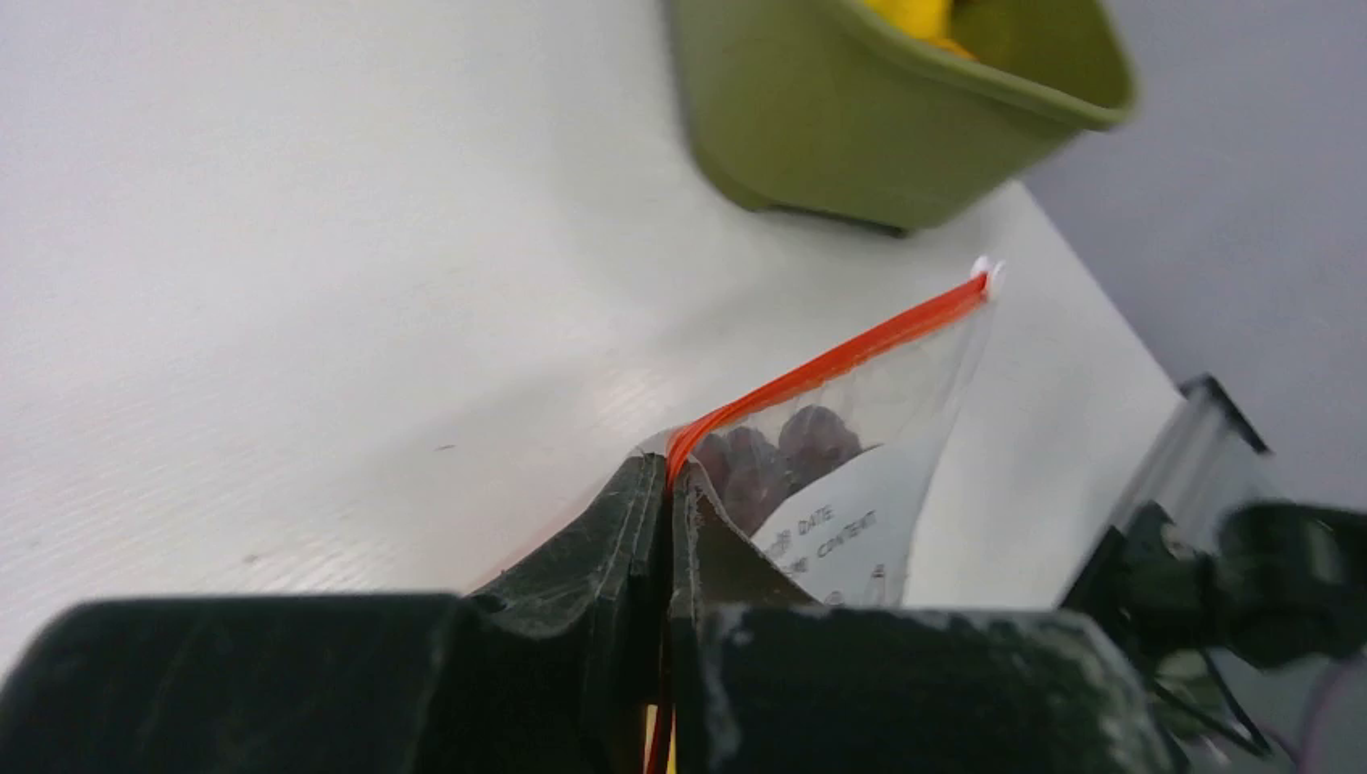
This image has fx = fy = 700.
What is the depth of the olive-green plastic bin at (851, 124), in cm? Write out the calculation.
True size ~ 26.7 cm
Edge pixels: (687, 115), (1126, 115)
Size in pixels = 1126 - 687 = 439 px
Depth = focal length * true size / size in pixels = 700 * 26.7 / 439 = 42.6 cm
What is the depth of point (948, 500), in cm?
47.4
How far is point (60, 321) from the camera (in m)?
0.287
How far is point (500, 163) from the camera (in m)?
0.413
